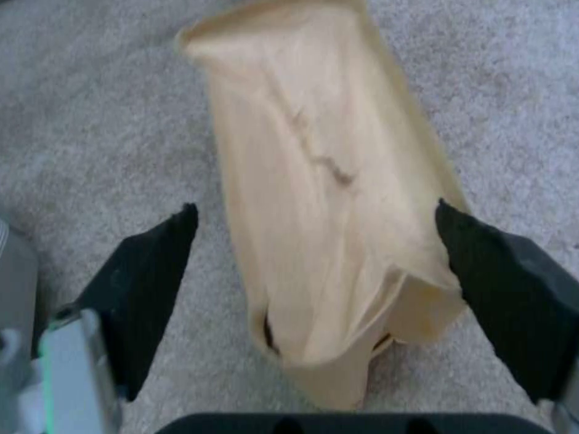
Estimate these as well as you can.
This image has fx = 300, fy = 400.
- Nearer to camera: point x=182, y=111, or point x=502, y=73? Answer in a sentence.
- Point x=502, y=73 is closest.
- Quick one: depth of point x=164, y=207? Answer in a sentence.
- It's 9.6 inches away.
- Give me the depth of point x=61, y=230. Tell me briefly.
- 10.1 inches.
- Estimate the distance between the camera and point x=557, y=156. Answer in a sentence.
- It's about 7.6 inches away.
